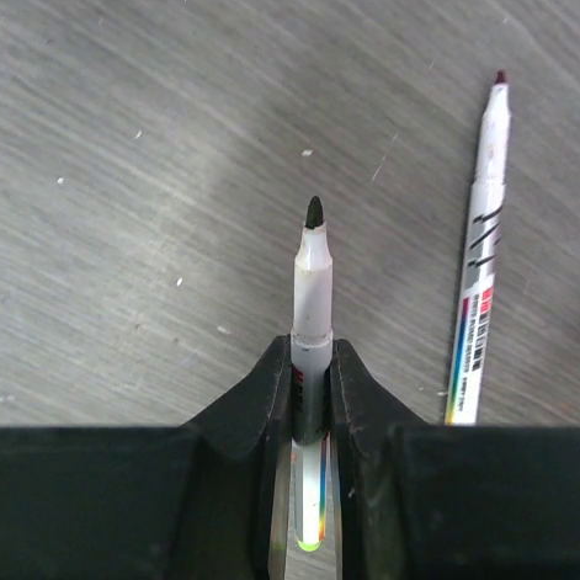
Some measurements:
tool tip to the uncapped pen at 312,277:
41 millimetres
